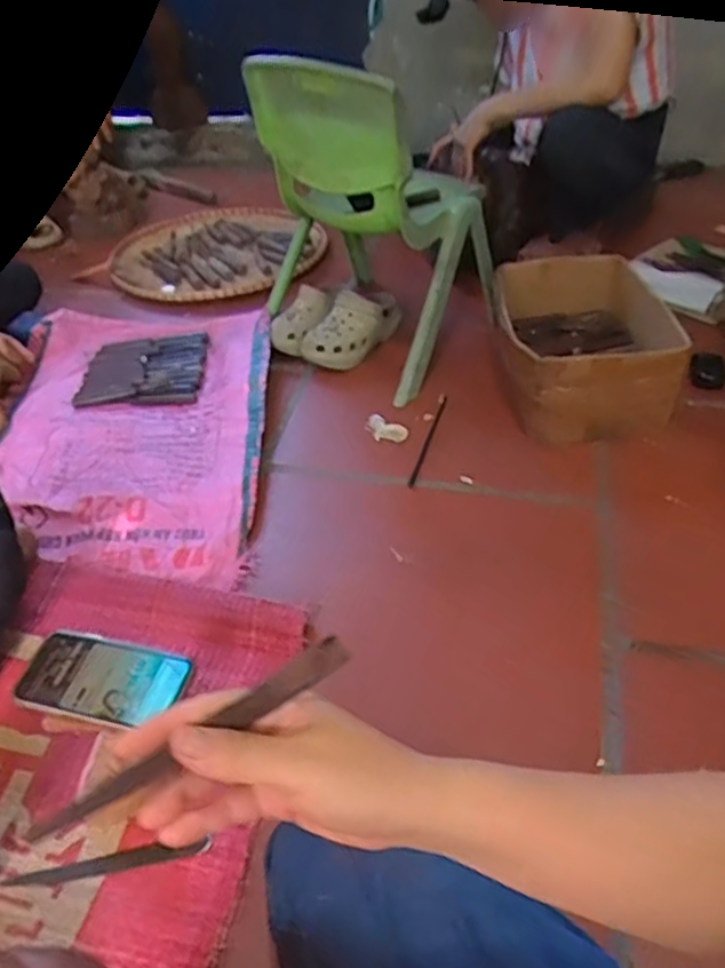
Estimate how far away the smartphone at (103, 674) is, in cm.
64.2
